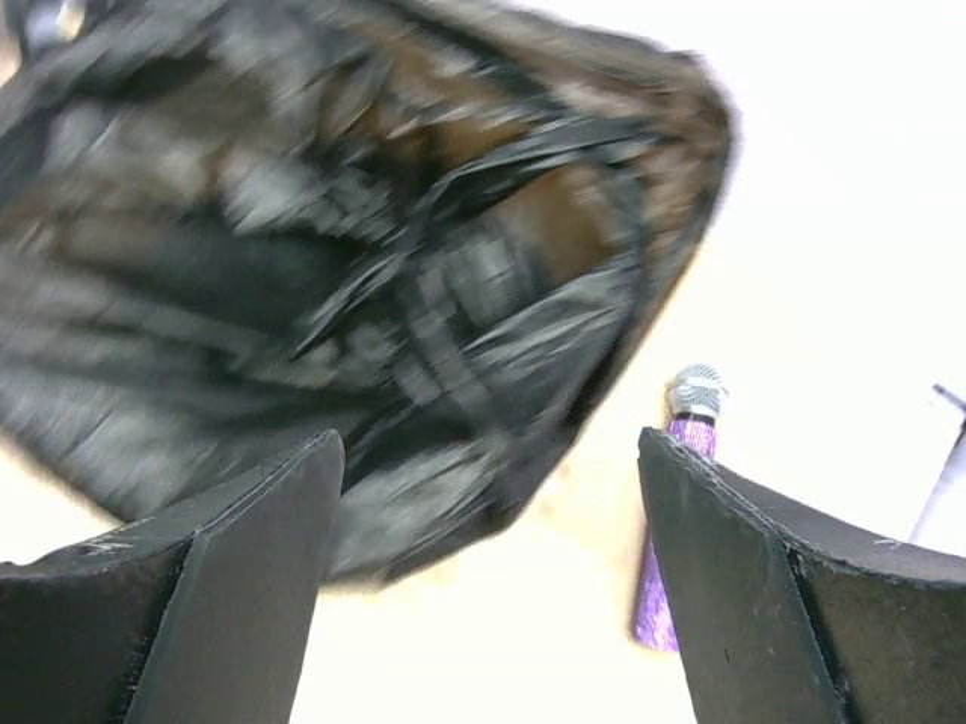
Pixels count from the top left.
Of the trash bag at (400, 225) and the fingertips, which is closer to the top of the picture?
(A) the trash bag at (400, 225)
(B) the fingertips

A

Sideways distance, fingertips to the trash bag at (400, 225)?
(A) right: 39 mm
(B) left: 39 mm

B

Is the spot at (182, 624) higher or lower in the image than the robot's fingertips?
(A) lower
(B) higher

A

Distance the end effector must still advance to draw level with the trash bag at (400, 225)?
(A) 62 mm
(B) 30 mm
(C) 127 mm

C

